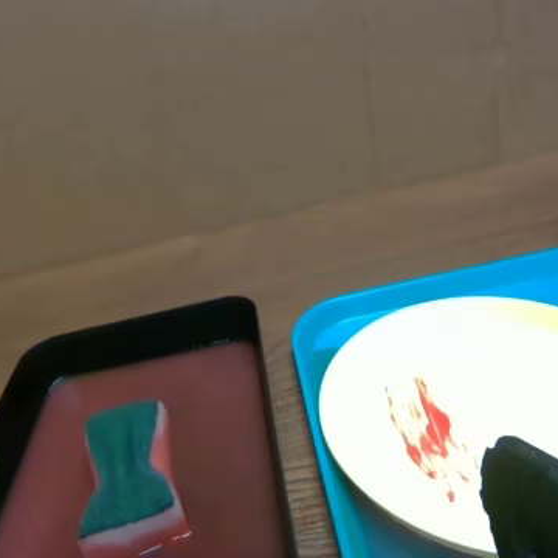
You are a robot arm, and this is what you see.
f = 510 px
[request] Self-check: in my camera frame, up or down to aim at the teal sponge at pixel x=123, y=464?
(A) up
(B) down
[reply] B
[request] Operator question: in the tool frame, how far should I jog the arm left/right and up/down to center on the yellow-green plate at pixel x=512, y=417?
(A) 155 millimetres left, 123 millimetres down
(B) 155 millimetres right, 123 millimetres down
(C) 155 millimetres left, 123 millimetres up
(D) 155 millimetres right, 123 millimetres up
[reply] B
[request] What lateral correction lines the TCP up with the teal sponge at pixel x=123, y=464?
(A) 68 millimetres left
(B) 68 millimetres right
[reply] A
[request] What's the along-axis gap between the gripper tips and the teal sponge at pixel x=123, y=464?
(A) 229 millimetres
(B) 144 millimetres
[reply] B
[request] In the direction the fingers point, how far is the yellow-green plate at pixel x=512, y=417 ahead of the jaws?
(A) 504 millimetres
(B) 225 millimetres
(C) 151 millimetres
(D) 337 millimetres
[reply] C
